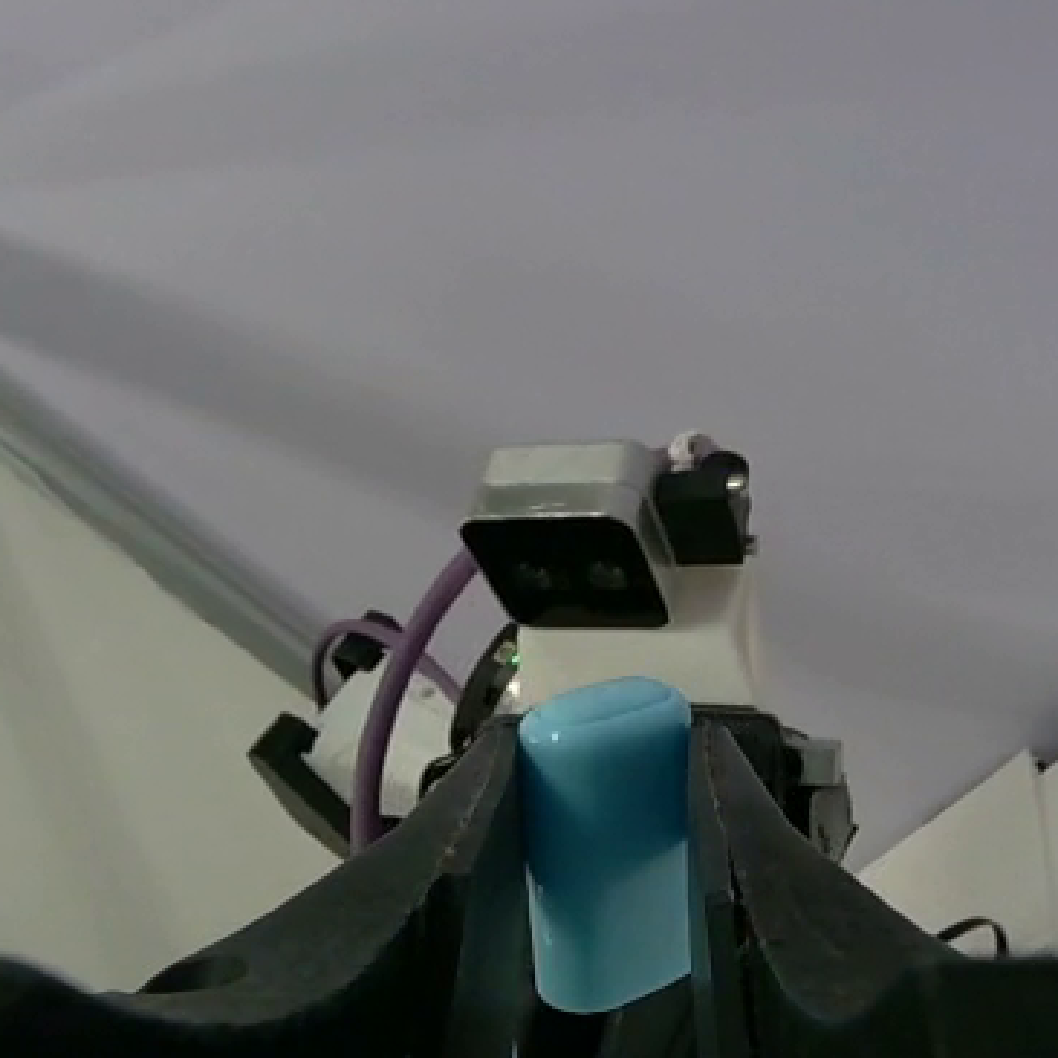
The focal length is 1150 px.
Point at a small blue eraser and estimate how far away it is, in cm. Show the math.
Pixel: (608, 741)
Opposite edges: (605, 683), (605, 1010)
Apparent size = 1010 - 683 = 327 px
True size ~ 3.9 cm
Depth = focal length * true size / apparent size = 1150 * 3.9 / 327 = 13.7 cm
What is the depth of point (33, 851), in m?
0.785
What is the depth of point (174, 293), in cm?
58.8
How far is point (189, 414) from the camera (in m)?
0.631
